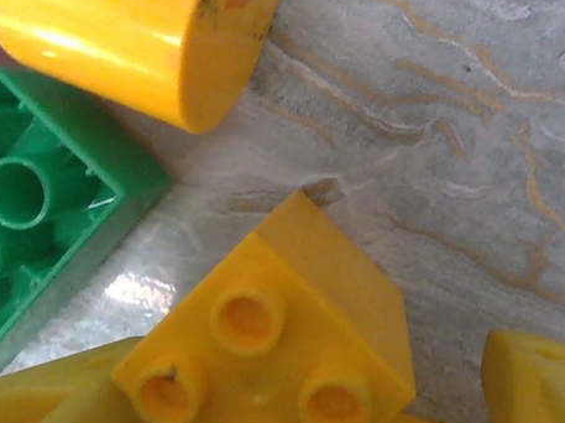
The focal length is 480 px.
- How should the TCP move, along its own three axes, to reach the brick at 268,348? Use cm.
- left by 0.8cm, up by 2.6cm, back by 2.3cm
